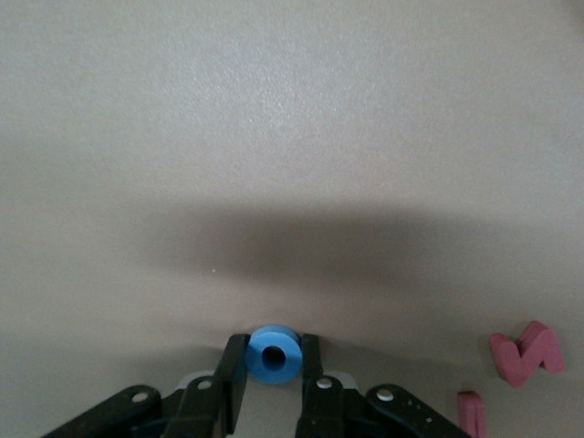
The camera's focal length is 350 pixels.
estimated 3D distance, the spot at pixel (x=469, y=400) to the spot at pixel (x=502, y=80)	14 centimetres
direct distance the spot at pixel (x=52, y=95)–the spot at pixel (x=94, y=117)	2 centimetres
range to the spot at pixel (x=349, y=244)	15 centimetres
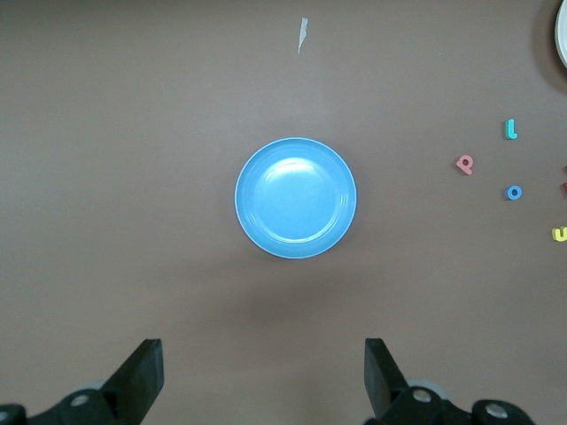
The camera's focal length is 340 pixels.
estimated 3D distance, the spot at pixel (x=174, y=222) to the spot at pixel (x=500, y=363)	65 centimetres
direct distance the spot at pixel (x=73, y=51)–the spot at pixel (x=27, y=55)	7 centimetres
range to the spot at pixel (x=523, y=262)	61 centimetres
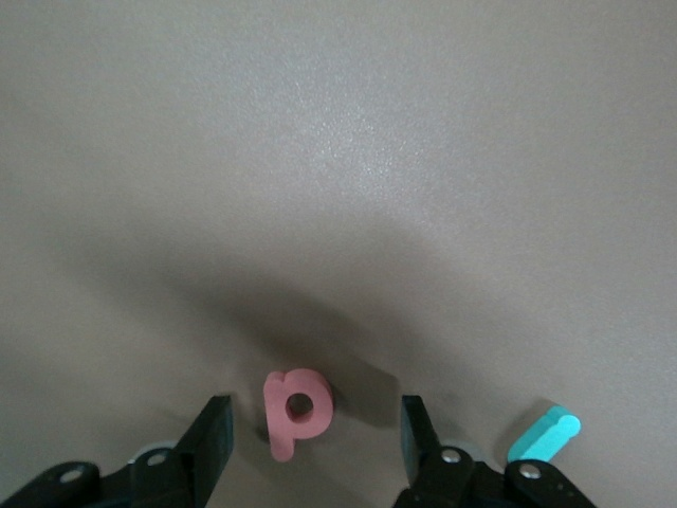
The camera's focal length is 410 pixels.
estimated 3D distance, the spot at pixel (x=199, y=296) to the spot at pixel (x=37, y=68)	10 centimetres
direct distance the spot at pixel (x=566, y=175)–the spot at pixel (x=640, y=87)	4 centimetres
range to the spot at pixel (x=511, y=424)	16 centimetres
